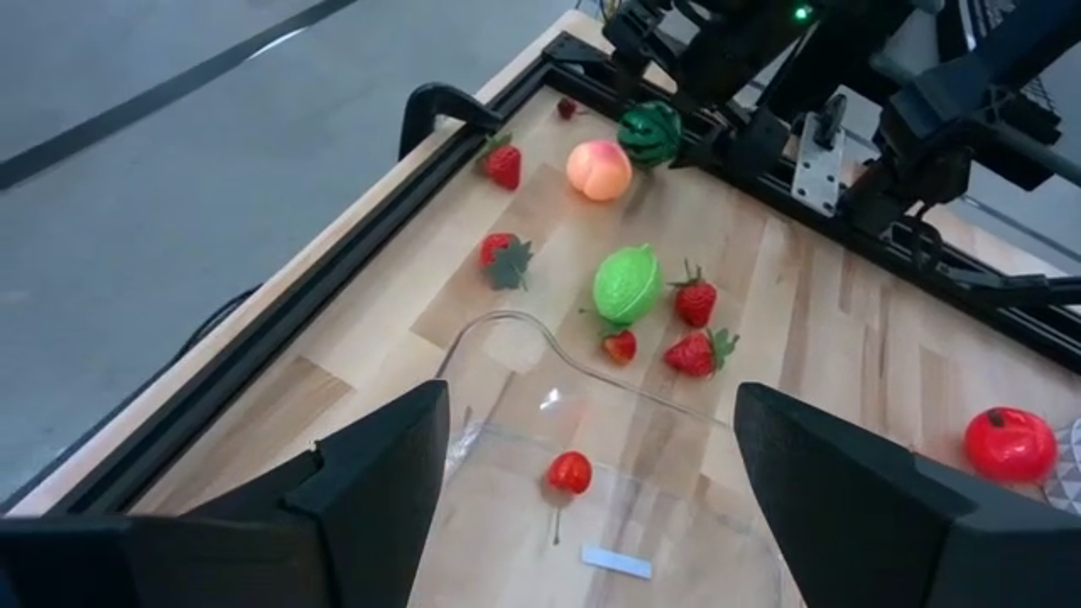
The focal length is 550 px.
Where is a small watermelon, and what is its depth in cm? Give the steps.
Location: (651, 124)
Endpoints: (649, 102), (649, 166)
Span in pixels = 166 − 102 = 64 px
Real span ≈ 5.6 cm
Depth = focal length × real span / span in pixels = 550 × 5.6 / 64 = 48.1 cm
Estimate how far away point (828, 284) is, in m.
0.53
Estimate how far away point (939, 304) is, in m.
0.56
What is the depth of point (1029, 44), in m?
0.41
